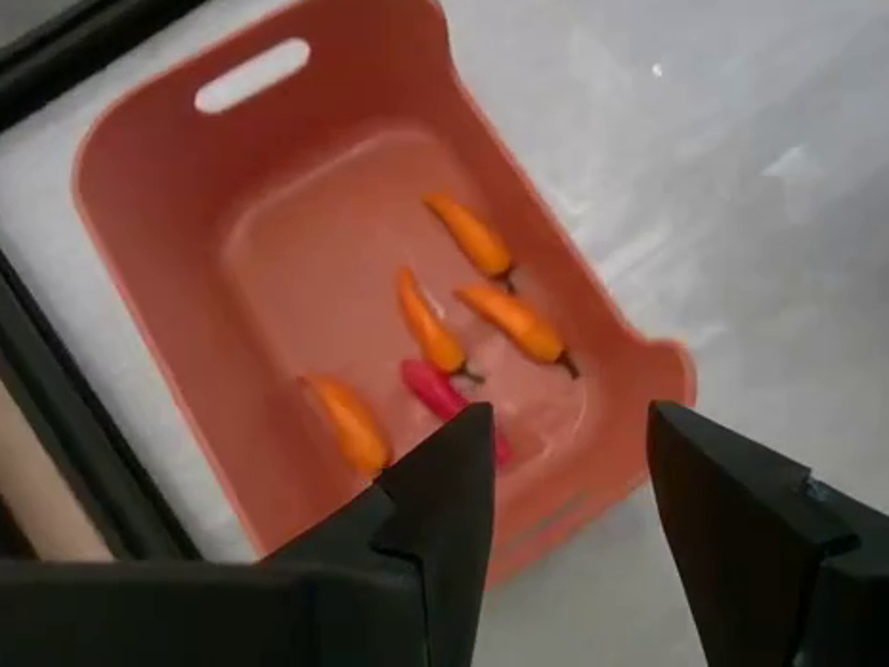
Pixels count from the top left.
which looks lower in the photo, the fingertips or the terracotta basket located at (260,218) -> the fingertips
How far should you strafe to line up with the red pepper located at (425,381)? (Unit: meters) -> left by 0.047 meters
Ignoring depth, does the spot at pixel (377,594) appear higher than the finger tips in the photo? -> no
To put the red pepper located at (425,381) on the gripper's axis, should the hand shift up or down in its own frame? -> down
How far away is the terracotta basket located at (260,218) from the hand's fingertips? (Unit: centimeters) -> around 22.7 centimeters
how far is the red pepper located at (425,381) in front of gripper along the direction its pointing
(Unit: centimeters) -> around 14.6 centimeters
